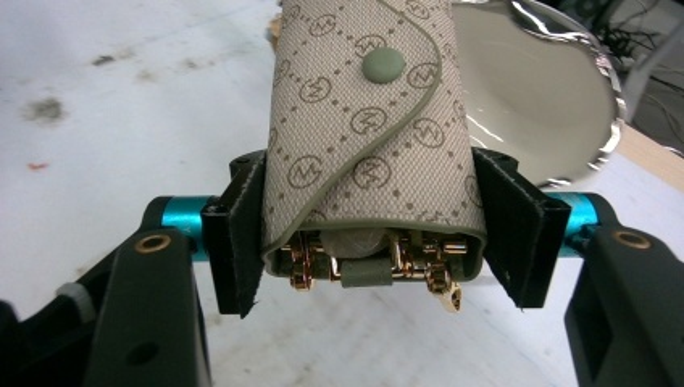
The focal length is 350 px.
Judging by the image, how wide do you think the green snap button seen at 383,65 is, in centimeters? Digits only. 1.0
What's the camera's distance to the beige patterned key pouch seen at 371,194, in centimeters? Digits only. 7.9
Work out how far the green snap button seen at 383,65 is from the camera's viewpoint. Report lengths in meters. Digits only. 0.088
